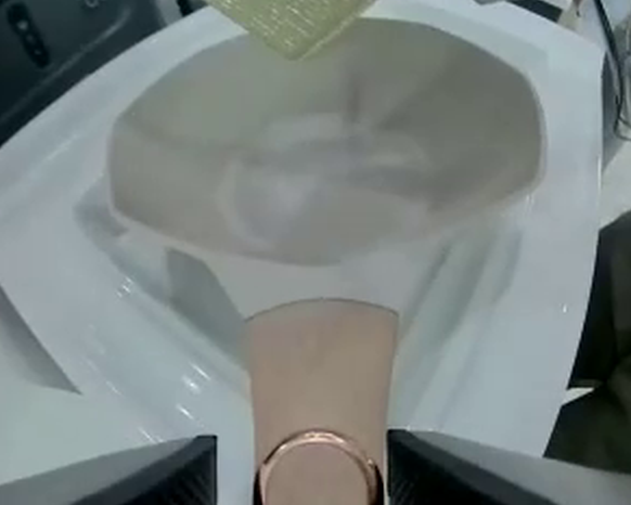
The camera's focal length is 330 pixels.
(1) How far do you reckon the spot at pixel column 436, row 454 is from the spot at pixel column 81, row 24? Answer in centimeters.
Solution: 57.2 cm.
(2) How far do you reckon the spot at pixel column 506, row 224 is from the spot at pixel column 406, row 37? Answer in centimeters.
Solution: 19.0 cm.
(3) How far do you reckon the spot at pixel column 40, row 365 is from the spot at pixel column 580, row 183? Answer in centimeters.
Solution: 44.2 cm.
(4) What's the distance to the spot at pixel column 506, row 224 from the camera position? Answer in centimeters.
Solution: 21.2 cm.
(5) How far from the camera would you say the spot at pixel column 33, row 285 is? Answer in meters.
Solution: 0.181 m.
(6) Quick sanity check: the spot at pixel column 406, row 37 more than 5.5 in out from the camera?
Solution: Yes.
